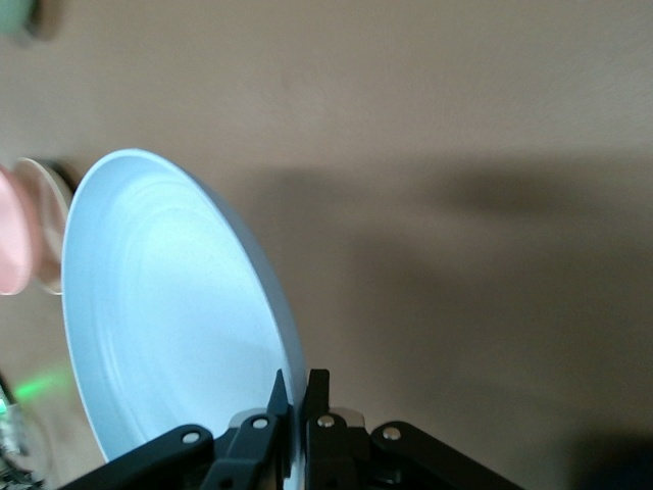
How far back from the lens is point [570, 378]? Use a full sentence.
Judging by eye, point [570, 378] is 23.5 centimeters from the camera.
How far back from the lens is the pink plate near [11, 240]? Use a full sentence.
Judging by eye, the pink plate near [11, 240] is 54.7 centimeters from the camera.
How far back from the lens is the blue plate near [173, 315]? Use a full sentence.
Judging by eye, the blue plate near [173, 315] is 21.5 centimeters from the camera.
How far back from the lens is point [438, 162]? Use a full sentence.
Judging by eye, point [438, 162] is 25.2 centimeters from the camera.
